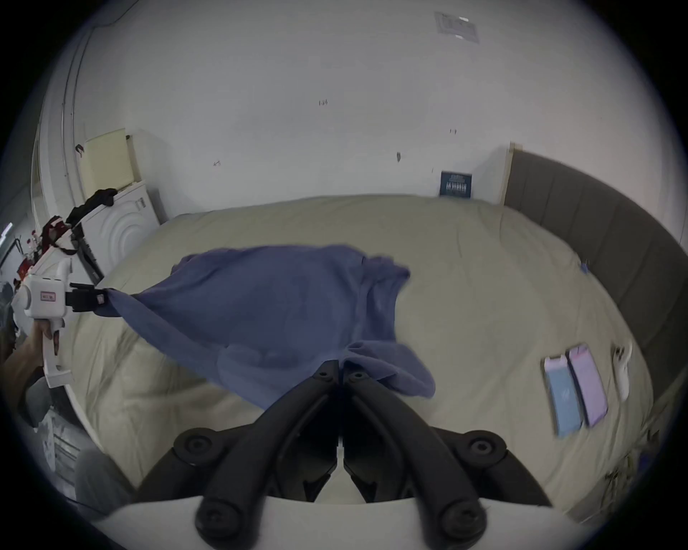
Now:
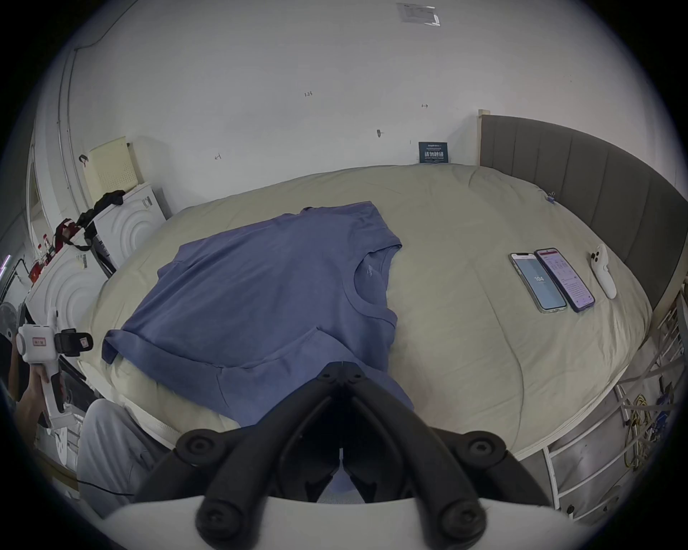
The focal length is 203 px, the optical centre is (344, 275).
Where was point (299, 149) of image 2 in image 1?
[307, 166]
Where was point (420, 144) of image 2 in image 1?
[443, 174]
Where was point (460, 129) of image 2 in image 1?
[488, 161]
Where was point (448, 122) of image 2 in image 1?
[476, 152]
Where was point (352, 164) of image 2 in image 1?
[364, 188]
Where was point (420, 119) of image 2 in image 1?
[446, 146]
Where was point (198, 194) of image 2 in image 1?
[195, 201]
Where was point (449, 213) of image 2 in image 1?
[482, 292]
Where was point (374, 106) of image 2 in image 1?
[397, 126]
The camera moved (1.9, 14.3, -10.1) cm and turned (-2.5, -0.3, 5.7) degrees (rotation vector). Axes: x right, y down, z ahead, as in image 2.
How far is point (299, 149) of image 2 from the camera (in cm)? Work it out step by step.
Match in image 1: (307, 166)
Lens distortion: too large to triangulate
Depth ~ 98.5 cm
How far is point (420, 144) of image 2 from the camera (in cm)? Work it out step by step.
Match in image 1: (443, 174)
Lens distortion: too large to triangulate
Depth ~ 93.7 cm
